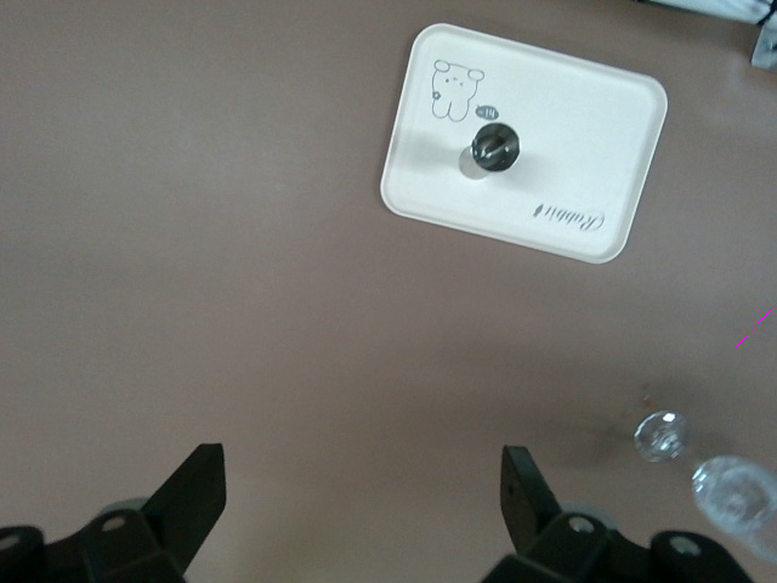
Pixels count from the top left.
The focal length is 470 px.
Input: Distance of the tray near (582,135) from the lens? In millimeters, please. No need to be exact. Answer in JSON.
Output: {"result_mm": 561}
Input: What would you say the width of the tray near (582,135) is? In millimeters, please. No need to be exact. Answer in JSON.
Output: {"result_mm": 312}
